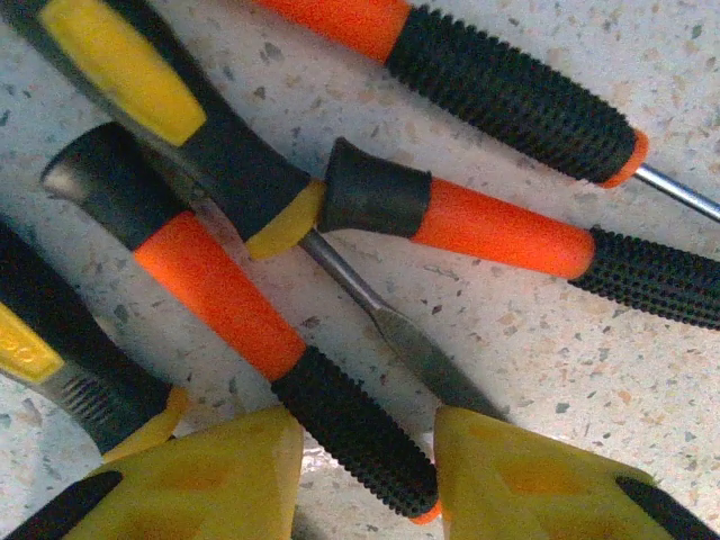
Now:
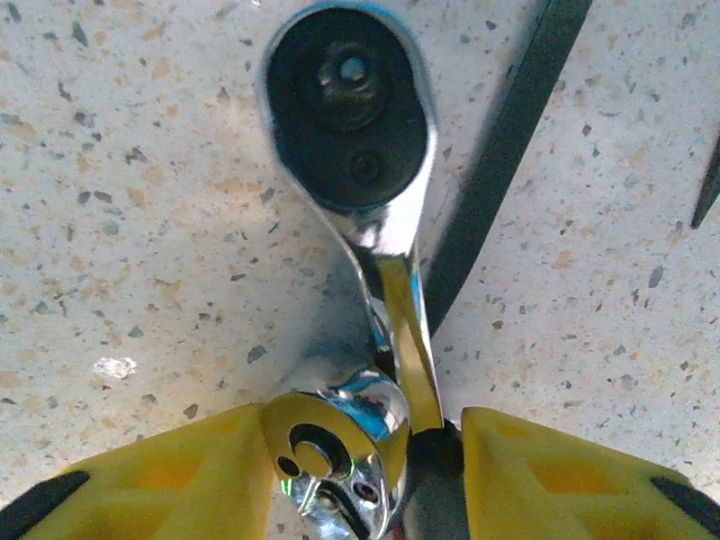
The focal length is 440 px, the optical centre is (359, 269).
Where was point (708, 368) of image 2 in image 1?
out of view
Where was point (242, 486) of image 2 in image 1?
on the gripper
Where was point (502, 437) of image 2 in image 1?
on the gripper
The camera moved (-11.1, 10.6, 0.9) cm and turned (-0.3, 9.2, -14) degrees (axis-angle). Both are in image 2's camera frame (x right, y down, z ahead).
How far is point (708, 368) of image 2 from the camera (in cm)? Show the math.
In image 1: out of view, so can't triangulate
Depth by eye ≈ 11.6 cm
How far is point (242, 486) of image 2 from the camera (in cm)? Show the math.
In image 1: it moves with the camera, so can't triangulate
Depth by eye ≈ 7.5 cm
